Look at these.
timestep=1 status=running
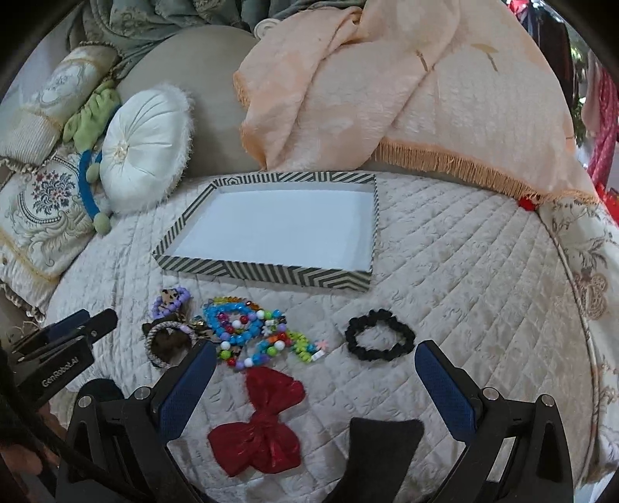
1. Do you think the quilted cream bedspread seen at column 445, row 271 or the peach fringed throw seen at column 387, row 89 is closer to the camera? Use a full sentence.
For the quilted cream bedspread seen at column 445, row 271 versus the peach fringed throw seen at column 387, row 89, closer to the camera is the quilted cream bedspread.
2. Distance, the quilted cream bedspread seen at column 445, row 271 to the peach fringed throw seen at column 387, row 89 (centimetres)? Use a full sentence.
The straight-line distance between the quilted cream bedspread seen at column 445, row 271 and the peach fringed throw seen at column 387, row 89 is 34.1cm.
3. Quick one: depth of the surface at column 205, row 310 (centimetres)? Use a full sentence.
The distance from the camera to the surface at column 205, row 310 is 25.8cm.
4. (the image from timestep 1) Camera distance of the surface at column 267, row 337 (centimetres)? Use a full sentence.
The estimated depth of the surface at column 267, row 337 from the camera is 23.8cm.
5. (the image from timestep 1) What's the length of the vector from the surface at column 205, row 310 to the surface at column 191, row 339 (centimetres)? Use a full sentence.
Going straight from the surface at column 205, row 310 to the surface at column 191, row 339 covers 4.4cm.
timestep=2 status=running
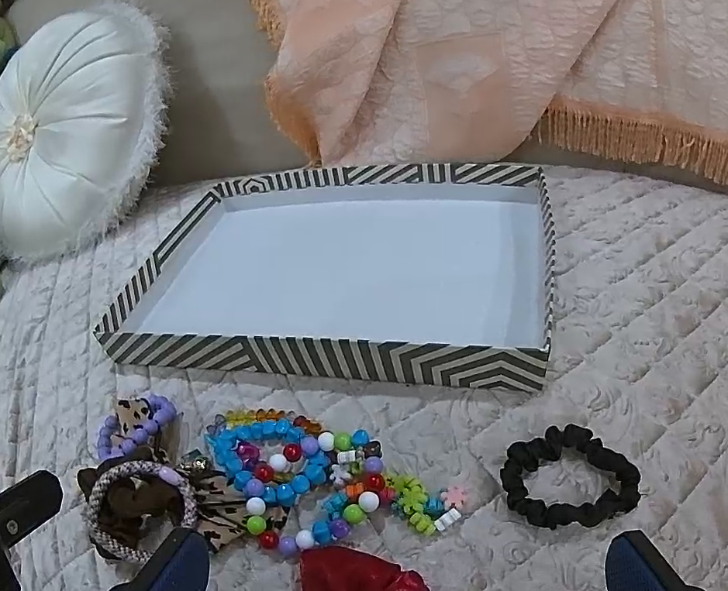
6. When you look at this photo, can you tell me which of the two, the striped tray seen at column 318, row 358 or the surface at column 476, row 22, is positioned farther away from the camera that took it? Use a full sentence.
Out of the striped tray seen at column 318, row 358 and the surface at column 476, row 22, the one further from the camera is the surface at column 476, row 22.
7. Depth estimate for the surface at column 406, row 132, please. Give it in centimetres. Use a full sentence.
The surface at column 406, row 132 has a depth from the camera of 50.6cm.
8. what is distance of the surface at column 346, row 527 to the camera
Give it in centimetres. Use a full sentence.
The camera is separated from the surface at column 346, row 527 by 19.8cm.
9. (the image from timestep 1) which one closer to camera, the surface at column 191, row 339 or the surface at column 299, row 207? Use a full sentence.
Between the surface at column 299, row 207 and the surface at column 191, row 339, the nearer to the camera turns out to be the surface at column 191, row 339.
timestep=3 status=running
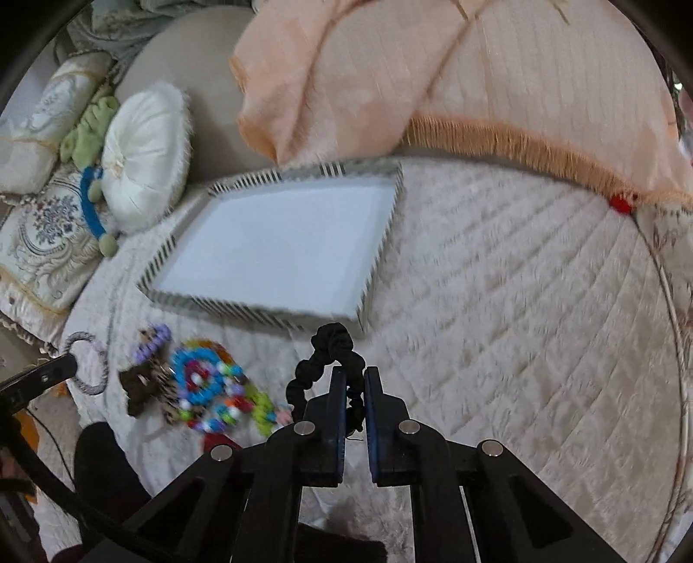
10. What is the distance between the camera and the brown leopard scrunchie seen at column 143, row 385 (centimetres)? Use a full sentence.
The range from the camera to the brown leopard scrunchie seen at column 143, row 385 is 19.8cm.
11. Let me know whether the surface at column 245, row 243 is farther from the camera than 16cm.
yep
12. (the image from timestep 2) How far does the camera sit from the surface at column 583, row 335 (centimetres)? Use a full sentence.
As far as I can tell, the surface at column 583, row 335 is 28.6cm from the camera.
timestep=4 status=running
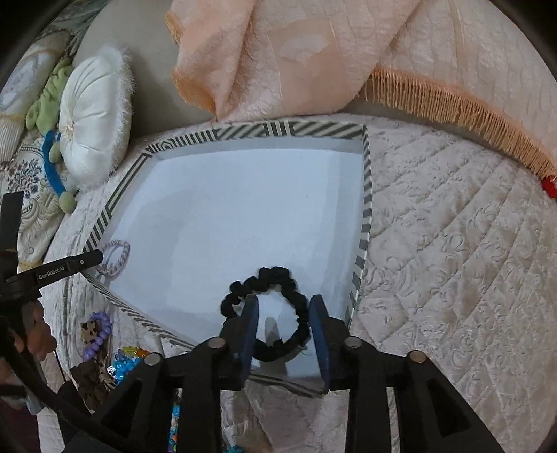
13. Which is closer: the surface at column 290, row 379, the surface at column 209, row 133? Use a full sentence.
Of the surface at column 290, row 379 and the surface at column 209, row 133, the shallower in depth is the surface at column 290, row 379.
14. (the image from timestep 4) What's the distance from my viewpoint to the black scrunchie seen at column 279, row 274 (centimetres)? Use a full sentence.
In camera coordinates, the black scrunchie seen at column 279, row 274 has a depth of 15.1cm.
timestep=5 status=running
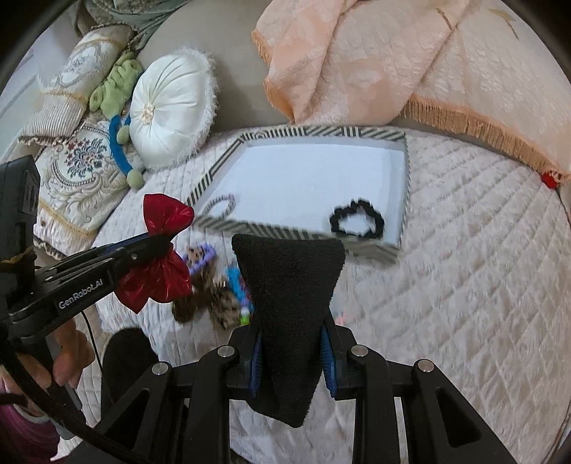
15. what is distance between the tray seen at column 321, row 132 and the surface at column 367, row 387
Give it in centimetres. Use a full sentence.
Between the tray seen at column 321, row 132 and the surface at column 367, row 387, the distance is 39.2cm.
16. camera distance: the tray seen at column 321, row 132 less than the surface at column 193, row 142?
yep
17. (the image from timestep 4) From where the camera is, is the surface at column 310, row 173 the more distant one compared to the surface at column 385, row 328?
yep
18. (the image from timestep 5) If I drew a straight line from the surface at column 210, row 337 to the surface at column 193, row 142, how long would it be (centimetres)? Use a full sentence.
The actual distance between the surface at column 210, row 337 and the surface at column 193, row 142 is close to 48.0cm.
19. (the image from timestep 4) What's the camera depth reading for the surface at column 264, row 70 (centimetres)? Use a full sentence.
As far as I can tell, the surface at column 264, row 70 is 23.2cm from the camera.
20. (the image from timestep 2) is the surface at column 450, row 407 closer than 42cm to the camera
yep
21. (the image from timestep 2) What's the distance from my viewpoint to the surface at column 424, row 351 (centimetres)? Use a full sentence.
The surface at column 424, row 351 is at a depth of 25.2cm.
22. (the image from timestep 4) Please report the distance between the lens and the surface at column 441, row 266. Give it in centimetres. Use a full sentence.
The distance between the lens and the surface at column 441, row 266 is 13.5cm.
